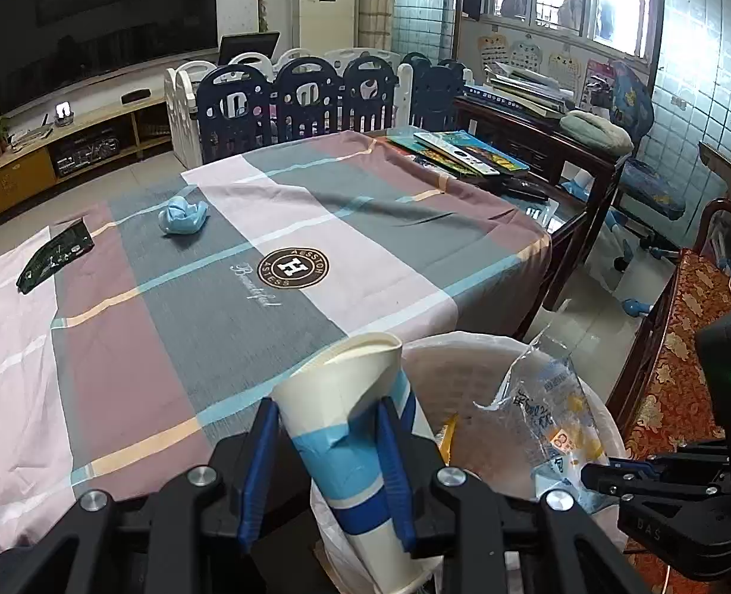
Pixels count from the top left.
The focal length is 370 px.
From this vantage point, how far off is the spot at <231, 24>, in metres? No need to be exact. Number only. 2.07
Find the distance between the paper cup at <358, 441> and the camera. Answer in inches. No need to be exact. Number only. 4
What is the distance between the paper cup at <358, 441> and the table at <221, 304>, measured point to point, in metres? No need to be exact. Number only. 0.30
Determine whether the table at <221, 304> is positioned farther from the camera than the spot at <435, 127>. No.
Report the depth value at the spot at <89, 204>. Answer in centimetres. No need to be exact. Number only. 153
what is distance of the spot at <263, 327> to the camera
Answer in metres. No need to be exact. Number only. 0.35
